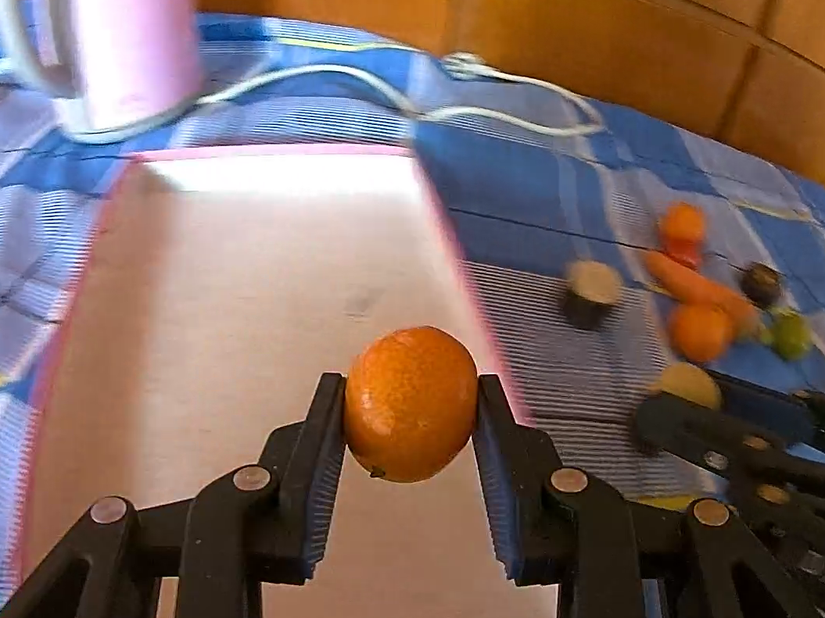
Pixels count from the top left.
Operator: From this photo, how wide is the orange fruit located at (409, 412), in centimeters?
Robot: 3.0 cm.
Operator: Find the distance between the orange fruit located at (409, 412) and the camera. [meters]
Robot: 0.099 m.
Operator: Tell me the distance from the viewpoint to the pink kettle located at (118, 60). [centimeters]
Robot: 29.8 cm.
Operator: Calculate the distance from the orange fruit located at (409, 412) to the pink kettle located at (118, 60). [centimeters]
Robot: 35.2 cm.
